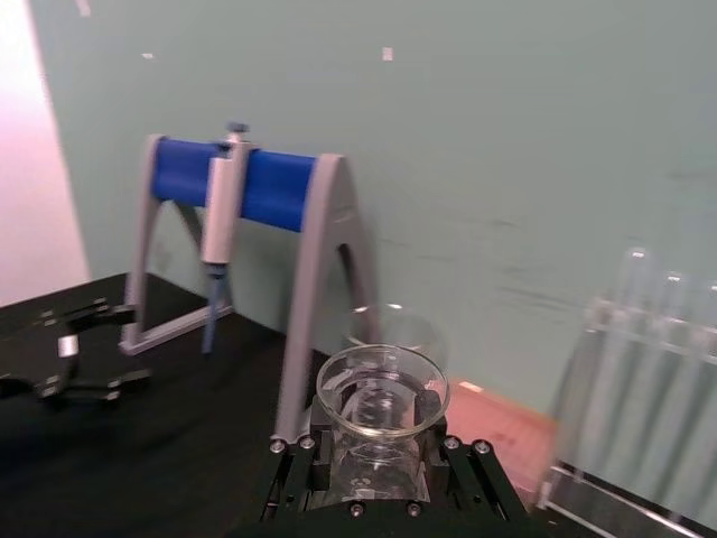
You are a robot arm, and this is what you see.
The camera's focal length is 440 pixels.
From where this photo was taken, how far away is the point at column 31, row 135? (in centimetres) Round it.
89
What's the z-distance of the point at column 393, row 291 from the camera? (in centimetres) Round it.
49
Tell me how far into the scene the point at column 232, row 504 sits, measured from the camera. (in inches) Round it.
14
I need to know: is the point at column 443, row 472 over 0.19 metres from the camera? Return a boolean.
false
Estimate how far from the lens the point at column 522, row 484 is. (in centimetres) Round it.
34
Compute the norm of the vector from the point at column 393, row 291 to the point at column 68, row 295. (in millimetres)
560
